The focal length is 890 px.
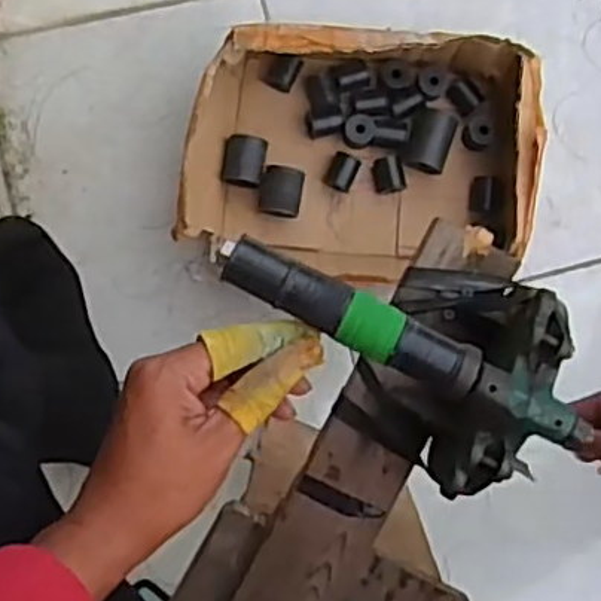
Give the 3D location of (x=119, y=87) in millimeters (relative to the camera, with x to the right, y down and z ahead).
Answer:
(-202, -239, 977)

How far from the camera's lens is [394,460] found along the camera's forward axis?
0.627m

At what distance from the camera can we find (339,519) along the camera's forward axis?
2.065 ft

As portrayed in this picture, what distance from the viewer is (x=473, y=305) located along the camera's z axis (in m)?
0.606

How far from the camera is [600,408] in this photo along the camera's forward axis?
726mm

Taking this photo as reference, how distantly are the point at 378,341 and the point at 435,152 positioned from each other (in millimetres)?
489

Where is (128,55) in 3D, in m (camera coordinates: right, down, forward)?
(-0.194, -0.276, 0.982)

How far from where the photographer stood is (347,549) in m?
0.633

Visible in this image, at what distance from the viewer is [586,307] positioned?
104.0 cm

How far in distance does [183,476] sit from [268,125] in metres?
0.557

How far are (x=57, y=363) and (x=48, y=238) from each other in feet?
0.421

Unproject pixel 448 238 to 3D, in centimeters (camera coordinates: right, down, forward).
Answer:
(10.3, -4.3, 60.9)

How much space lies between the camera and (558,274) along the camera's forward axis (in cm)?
103.5

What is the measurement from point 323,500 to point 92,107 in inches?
21.71

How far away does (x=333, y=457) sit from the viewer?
0.623 m

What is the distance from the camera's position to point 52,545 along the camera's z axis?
1.603ft
